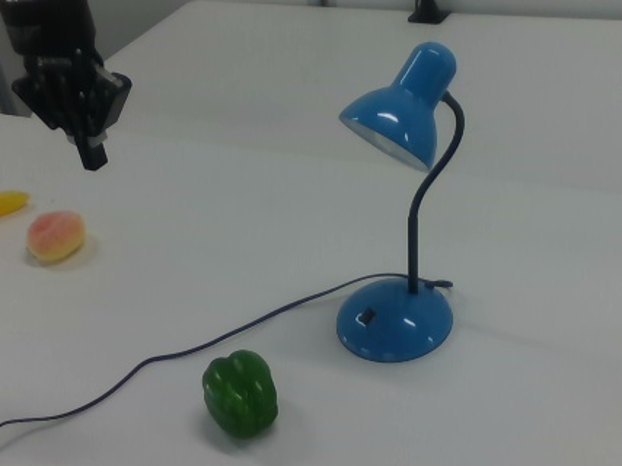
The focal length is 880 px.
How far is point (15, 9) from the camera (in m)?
0.762
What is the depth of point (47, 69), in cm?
81.5
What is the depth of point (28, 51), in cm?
77.7
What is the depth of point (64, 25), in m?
0.770
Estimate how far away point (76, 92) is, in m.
0.811
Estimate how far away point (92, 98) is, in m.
0.838
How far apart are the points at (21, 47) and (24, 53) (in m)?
0.006
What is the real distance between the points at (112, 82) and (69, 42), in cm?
5.0
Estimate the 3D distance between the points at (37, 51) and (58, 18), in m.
0.036
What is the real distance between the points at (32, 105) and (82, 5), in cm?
12.3
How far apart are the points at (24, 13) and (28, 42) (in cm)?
2.7
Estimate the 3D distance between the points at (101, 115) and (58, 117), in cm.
5.4
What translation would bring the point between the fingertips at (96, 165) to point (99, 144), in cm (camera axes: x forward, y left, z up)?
-2.1, -0.8, 1.9
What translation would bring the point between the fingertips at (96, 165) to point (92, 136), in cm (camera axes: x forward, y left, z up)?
-2.9, -0.3, 2.7
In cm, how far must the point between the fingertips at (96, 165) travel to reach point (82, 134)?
4.3
